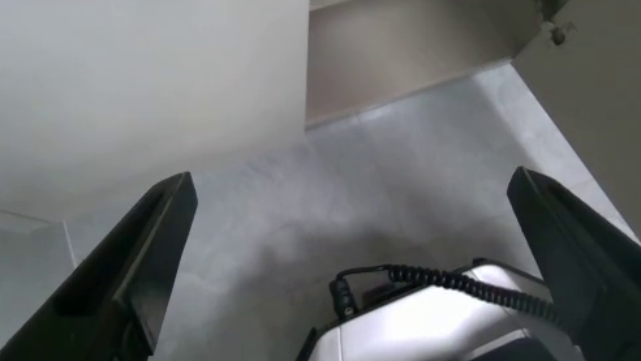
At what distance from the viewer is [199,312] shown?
71.6 centimetres

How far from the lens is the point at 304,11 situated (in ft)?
1.174

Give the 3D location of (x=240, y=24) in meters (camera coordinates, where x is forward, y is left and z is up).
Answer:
(0.338, 0.062, 0.121)

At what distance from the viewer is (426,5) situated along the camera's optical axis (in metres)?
0.724

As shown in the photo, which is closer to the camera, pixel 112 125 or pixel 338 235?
pixel 112 125

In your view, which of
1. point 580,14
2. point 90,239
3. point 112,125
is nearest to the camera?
point 112,125

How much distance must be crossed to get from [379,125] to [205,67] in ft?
1.590

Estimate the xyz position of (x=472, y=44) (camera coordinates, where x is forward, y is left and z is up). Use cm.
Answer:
(71.7, -25.3, 22.5)

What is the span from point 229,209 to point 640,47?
0.637m

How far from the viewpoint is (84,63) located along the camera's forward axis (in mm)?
308

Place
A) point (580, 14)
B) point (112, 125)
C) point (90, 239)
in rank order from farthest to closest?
point (90, 239), point (580, 14), point (112, 125)

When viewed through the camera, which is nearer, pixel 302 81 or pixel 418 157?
pixel 302 81

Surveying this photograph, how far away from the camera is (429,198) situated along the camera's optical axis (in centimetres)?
78.5

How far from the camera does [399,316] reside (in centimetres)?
49.8

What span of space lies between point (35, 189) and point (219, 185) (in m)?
0.314

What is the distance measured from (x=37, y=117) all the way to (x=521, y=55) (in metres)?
0.676

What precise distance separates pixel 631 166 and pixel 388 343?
0.442 m

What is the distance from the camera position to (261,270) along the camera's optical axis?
73.8 cm

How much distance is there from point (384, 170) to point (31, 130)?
0.564 m

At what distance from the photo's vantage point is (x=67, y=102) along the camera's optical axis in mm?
346

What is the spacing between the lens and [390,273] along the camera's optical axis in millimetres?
521

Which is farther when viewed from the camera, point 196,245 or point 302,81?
point 196,245

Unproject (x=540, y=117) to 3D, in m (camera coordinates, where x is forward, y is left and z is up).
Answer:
(0.836, -0.431, 0.122)
